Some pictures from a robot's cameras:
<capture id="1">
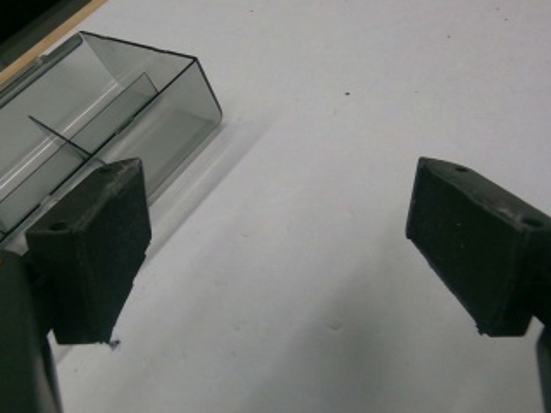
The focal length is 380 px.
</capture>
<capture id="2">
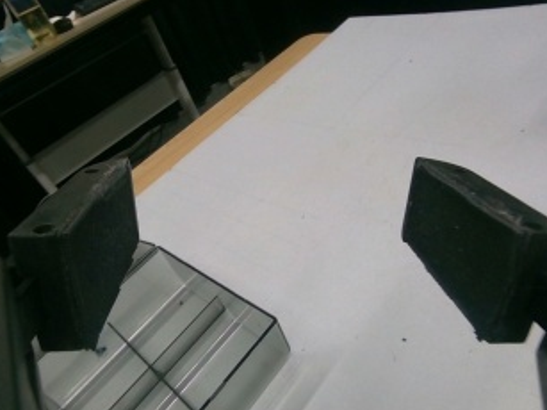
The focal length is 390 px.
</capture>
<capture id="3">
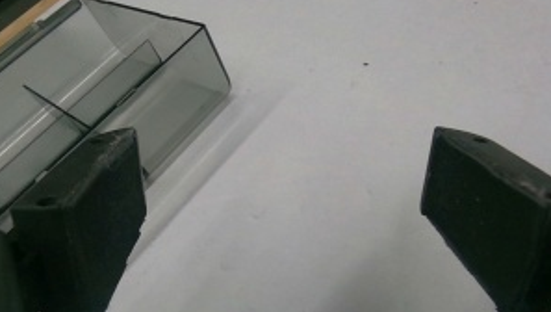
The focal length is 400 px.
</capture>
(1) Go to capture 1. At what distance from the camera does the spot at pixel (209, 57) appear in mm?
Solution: 255 mm.
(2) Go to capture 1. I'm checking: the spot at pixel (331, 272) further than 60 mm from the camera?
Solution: Yes.
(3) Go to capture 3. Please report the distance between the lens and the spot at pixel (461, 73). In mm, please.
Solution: 175 mm.
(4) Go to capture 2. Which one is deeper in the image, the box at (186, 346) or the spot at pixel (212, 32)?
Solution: The spot at pixel (212, 32).
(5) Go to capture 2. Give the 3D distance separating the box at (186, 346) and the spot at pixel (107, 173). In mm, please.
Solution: 192 mm.
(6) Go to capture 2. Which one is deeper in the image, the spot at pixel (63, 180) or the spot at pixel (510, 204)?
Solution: The spot at pixel (63, 180).
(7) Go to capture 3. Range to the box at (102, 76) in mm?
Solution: 261 mm.
